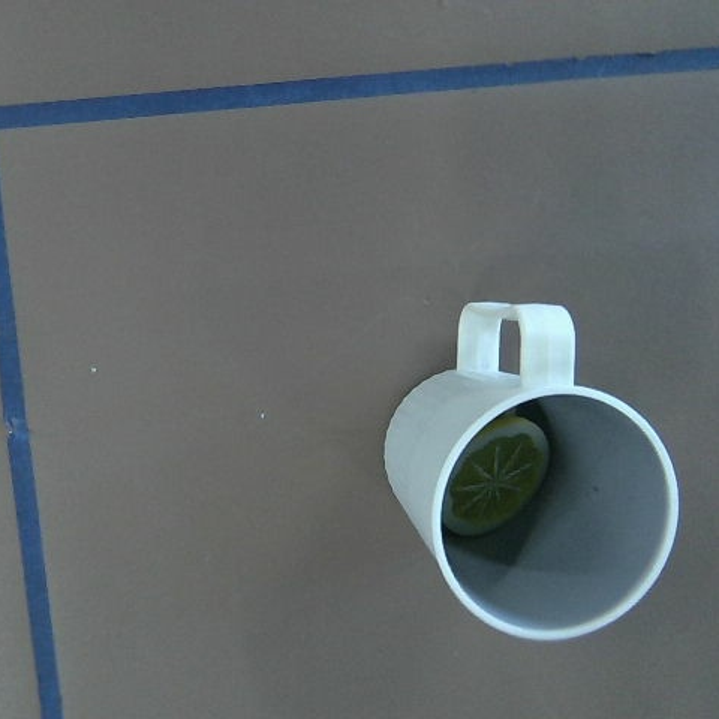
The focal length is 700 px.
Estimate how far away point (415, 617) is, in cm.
32.8
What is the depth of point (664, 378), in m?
0.325
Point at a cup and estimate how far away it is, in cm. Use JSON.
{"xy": [554, 575], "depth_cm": 27.0}
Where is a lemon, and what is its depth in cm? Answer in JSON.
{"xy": [501, 468], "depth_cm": 30.4}
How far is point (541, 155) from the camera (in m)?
0.314
